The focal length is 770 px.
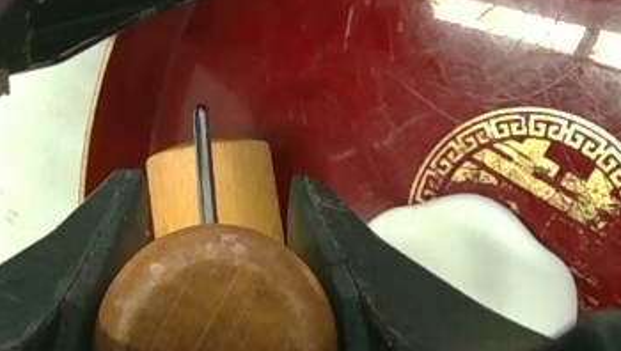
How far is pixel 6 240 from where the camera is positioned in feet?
1.109

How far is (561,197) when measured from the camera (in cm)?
22.4

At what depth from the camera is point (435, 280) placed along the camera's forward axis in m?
0.097

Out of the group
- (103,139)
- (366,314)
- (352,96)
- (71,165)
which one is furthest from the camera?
(71,165)

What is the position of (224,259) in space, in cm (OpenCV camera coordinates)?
(-1.0, 1.0, 9.0)

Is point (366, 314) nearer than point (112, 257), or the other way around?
point (366, 314)

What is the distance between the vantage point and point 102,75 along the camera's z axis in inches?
10.80

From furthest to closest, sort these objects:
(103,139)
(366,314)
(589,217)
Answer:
1. (103,139)
2. (589,217)
3. (366,314)

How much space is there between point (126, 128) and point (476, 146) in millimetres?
129

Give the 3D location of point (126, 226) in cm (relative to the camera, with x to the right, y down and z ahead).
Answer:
(-2.9, 0.8, 12.3)

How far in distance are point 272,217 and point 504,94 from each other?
0.262 feet

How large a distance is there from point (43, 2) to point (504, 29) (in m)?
0.139

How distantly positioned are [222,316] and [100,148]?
8.08 inches

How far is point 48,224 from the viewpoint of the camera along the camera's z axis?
0.325 metres

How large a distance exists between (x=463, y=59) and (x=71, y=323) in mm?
175

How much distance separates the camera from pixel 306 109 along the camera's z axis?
0.862ft

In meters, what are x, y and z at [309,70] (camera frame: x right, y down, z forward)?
(-0.001, -0.036, 0.261)

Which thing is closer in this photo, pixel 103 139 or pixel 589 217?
pixel 589 217

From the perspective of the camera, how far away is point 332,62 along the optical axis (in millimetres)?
257

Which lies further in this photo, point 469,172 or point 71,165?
point 71,165

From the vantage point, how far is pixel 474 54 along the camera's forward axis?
235 millimetres

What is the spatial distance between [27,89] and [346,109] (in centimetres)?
15.8

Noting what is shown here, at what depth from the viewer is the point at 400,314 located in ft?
0.272
